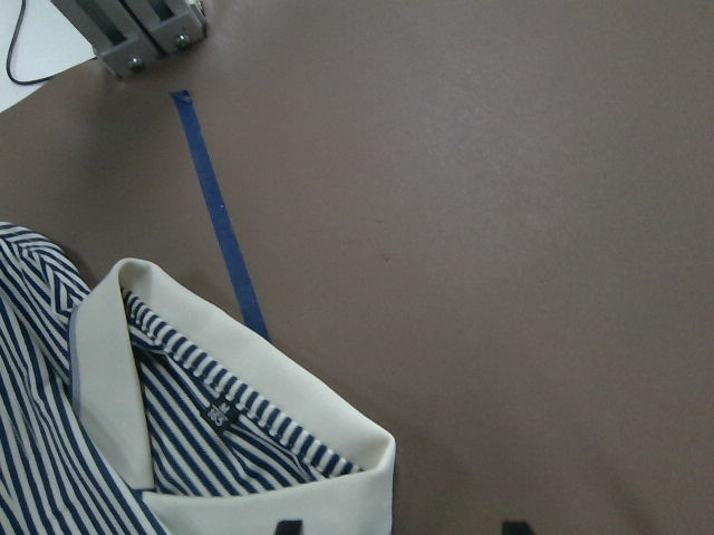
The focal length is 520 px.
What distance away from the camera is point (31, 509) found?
0.803ft

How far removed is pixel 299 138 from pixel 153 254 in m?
0.105

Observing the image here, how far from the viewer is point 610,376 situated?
0.219m

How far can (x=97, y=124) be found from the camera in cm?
32.7

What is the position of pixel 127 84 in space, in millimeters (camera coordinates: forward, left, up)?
(332, 148, 117)

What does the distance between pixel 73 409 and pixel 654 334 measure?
27.7cm

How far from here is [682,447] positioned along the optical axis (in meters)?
0.204

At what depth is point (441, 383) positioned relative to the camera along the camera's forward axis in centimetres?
23.3

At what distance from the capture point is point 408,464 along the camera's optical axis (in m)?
0.225

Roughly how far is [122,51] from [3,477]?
0.244m

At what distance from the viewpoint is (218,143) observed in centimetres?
30.3

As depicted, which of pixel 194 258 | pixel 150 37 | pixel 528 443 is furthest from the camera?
pixel 150 37

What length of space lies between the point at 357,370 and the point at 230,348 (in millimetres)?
63

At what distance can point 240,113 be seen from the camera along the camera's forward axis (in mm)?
307

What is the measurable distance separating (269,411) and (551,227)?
0.158m

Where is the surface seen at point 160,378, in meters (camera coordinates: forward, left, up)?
(0.265, 0.102, -0.058)

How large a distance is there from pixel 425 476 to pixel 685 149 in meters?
0.195

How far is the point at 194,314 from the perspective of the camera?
25.9cm

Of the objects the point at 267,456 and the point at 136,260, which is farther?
the point at 136,260

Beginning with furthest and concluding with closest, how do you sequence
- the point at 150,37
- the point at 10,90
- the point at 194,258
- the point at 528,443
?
the point at 10,90, the point at 150,37, the point at 194,258, the point at 528,443

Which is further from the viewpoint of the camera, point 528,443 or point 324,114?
point 324,114

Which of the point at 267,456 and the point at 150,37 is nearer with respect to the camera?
the point at 267,456

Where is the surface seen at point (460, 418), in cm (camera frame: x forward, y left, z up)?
(22.6, -4.5, -6.7)
